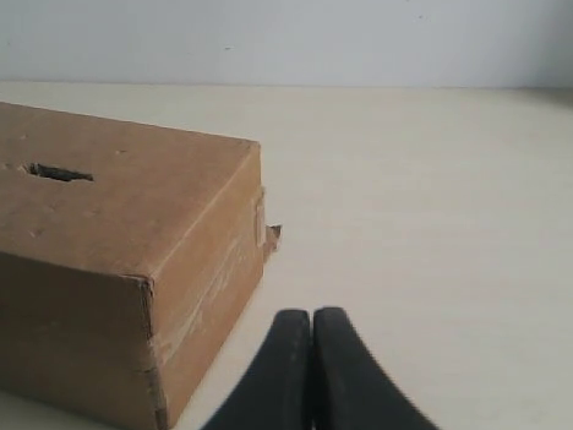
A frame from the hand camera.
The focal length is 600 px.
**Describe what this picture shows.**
A brown cardboard box sits at the left on a pale flat surface, with dark gripper fingers at the bottom and a light wall behind.

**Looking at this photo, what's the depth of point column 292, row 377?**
~91 mm

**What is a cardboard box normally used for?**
Storing or shipping things

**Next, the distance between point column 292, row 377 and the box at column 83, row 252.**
~199 mm

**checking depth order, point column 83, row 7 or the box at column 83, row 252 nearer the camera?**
The box at column 83, row 252

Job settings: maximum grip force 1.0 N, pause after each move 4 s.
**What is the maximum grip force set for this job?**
1.0 N

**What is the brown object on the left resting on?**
It is resting on a pale, flat surface.

